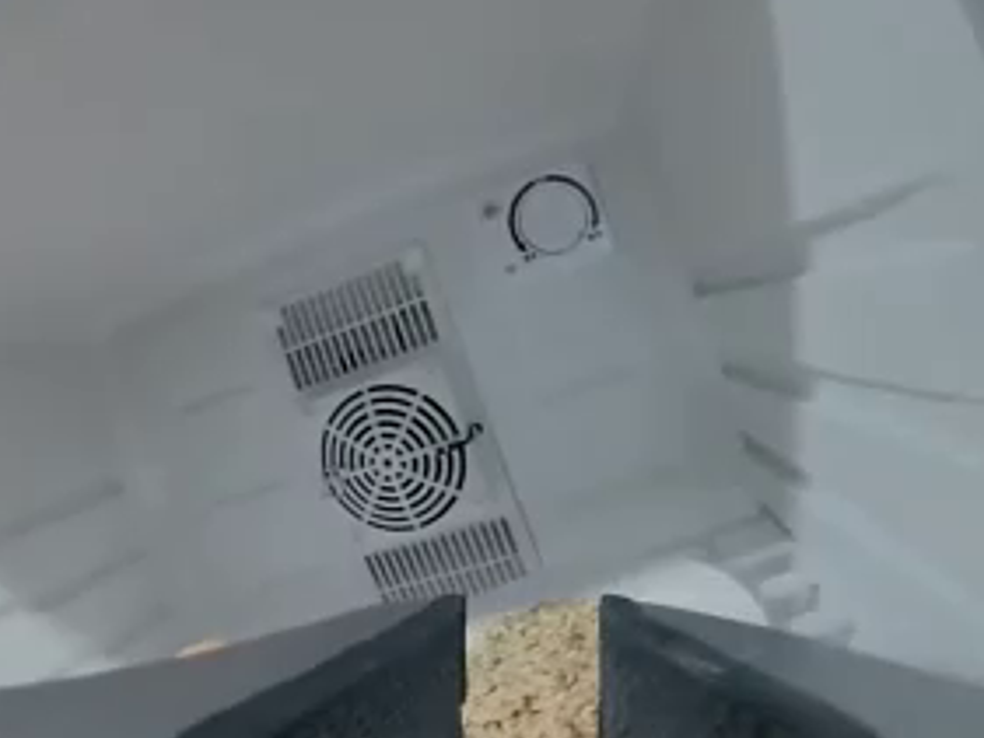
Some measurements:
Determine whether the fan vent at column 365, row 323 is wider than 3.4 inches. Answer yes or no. no
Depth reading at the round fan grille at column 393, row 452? 10.9 inches
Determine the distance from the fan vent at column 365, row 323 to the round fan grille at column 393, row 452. 2.8 inches
